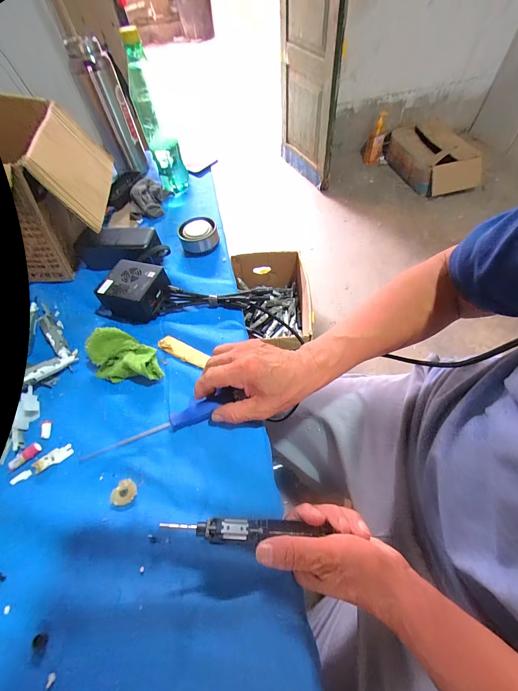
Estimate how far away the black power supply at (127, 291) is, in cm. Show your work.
Opposite edges: (94, 291), (167, 290)
Actual size: about 11.0 cm
Size in pixels = sqrt((167 - 94)^2 + (291 - 290)^2) = 73 px
Focal length: about 280 px
Distance = focal length * actual size / size in pixels = 280 * 11.0 / 73 = 42.2 cm
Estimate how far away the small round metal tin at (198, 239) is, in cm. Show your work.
Opposite edges: (178, 236), (219, 236)
Actual size: about 7.3 cm
Size in pixels = 219 - 178 = 41 px
Distance = focal length * actual size / size in pixels = 280 * 7.3 / 41 = 49.9 cm
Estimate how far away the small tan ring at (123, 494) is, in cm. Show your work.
Opposite edges: (123, 479), (123, 506)
Actual size: about 2.8 cm
Size in pixels = 506 - 479 = 27 px
Distance = focal length * actual size / size in pixels = 280 * 2.8 / 27 = 29.0 cm
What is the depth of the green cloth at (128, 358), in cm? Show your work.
Opposite edges: (87, 355), (156, 355)
Actual size: about 9.0 cm
Size in pixels = 156 - 87 = 69 px
Distance = focal length * actual size / size in pixels = 280 * 9.0 / 69 = 36.5 cm
